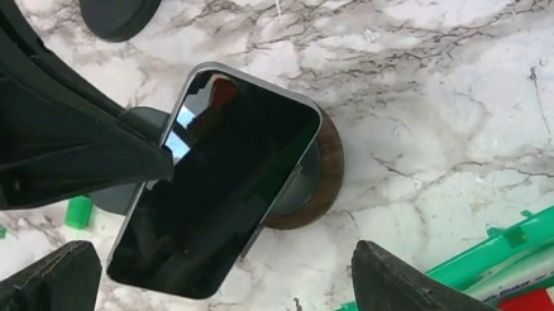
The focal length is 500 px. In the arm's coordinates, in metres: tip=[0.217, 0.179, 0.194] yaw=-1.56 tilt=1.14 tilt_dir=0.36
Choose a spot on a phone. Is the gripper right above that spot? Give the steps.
Phone: pixel (239, 133)
Where the gripper would land: (419, 257)
Gap right in the image ≈ -0.049 m
Gap up in the image ≈ 0.061 m
Image right, in the arm's axes = (cos(yaw), sin(yaw)) = (cos(-1.56), sin(-1.56)) = (0.011, -1.000)
Image up, in the arm's axes = (-sin(yaw), cos(yaw)) = (1.000, 0.011)
Move = gap right × image right + gap up × image up = -0.049 × (0.011, -1.000) + 0.061 × (1.000, 0.011) = (0.060, 0.050) m
Target = tip + move = (0.217, 0.179) + (0.060, 0.050) = (0.277, 0.229) m
Length of the move = √(0.060² + 0.050²) = 0.078 m
Lined up (within 0.02 m)? 0.078 ≥ 0.02, so no
